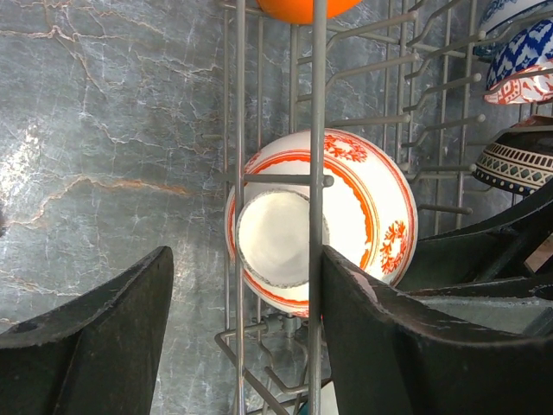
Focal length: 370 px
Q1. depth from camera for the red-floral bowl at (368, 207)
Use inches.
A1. 7.2 inches

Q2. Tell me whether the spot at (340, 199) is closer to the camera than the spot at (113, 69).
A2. yes

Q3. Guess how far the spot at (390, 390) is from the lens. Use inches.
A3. 2.9 inches

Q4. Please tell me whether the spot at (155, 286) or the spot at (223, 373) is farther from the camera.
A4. the spot at (223, 373)

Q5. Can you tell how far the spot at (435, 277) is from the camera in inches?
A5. 8.9 inches

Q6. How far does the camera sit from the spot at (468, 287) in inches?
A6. 6.8 inches

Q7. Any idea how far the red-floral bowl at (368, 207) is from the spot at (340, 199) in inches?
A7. 0.6 inches

